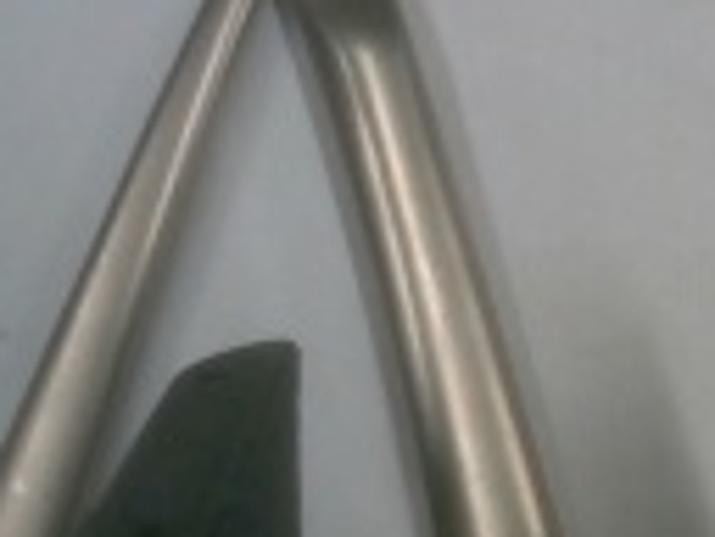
[request] Given pixel (x=153, y=198) and pixel (x=131, y=483), return the one closer to the camera.
[reply] Pixel (x=131, y=483).
[request] Depth-wise, how much farther is pixel (x=276, y=181) than pixel (x=153, y=478) in cm?
[reply] 5.9 cm.
[request] Calculate the distance from pixel (x=410, y=316) to pixel (x=153, y=198). Report lengths in cm.
[reply] 3.2 cm.
[request] Checking: how far is pixel (x=410, y=316) from my camera right now in cm?
[reply] 13.4 cm.
[request] How far would I have to move to get from pixel (x=131, y=483) to pixel (x=455, y=366) in a straight line in cm?
[reply] 5.8 cm.
